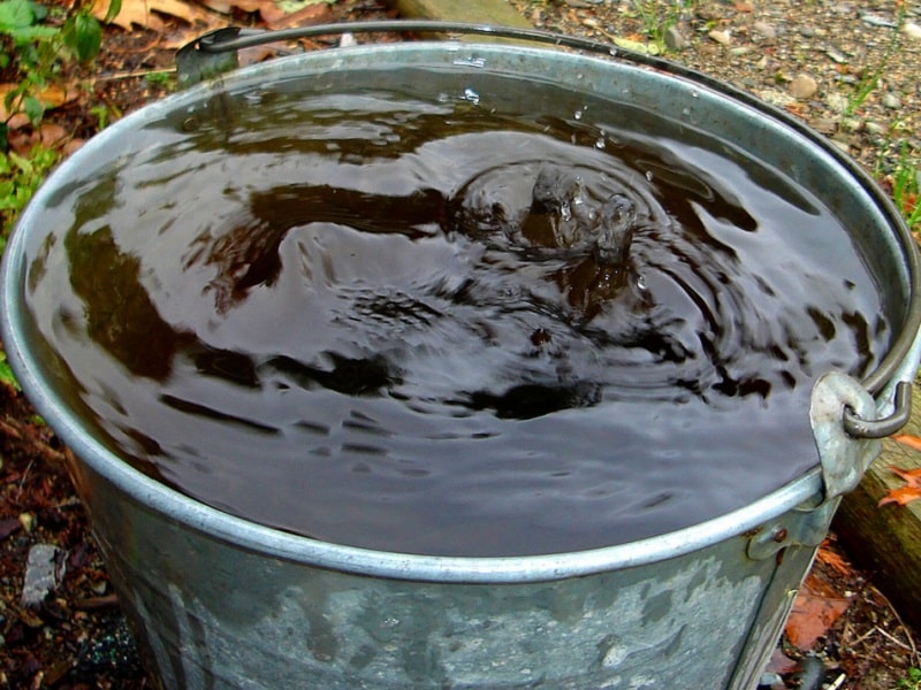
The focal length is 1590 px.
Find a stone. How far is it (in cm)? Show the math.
Location: (42, 574)
Edge pixels: (28, 607), (52, 545)
Apparent size = √((52 - 28)² + (607 - 545)²) = 66 px
Physical size ≈ 2.7 cm
Depth = focal length × physical size / apparent size = 1590 × 2.7 / 66 = 65.0 cm
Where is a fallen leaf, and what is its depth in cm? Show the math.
Location: (813, 613)
Edge pixels: (794, 645), (828, 585)
Apparent size = √((828 - 794)² + (645 - 585)²) = 69 px
Physical size ≈ 2.9 cm
Depth = focal length × physical size / apparent size = 1590 × 2.9 / 69 = 66.8 cm
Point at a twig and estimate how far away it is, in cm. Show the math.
Location: (135, 74)
Edge pixels: (96, 79), (175, 68)
Apparent size = √((175 - 96)² + (79 - 68)²) = 80 px
Physical size ≈ 4.6 cm
Depth = focal length × physical size / apparent size = 1590 × 4.6 / 80 = 91.4 cm
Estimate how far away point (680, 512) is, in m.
0.48
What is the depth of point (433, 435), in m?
0.50
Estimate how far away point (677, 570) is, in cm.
46.2
